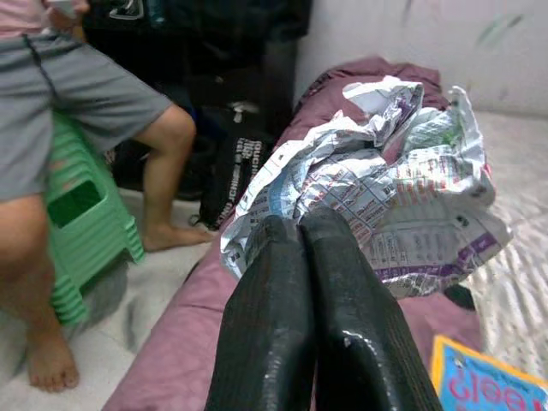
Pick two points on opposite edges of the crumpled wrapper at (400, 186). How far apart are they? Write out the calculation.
True span ≈ 8.6 cm
Opposite edges: (258, 171), (493, 197)
Apparent span = √((493 - 258)² + (197 - 171)²) = 236 px
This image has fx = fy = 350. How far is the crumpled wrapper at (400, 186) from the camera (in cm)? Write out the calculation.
Depth = focal length × true span / apparent span = 350 × 8.6 / 236 = 12.8 cm
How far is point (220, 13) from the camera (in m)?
1.012
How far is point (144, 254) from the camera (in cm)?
113.5
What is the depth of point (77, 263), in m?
0.919
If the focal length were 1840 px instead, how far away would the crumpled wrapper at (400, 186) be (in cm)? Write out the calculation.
Depth = focal length × true span / apparent span = 1840 × 8.6 / 236 = 67.1 cm
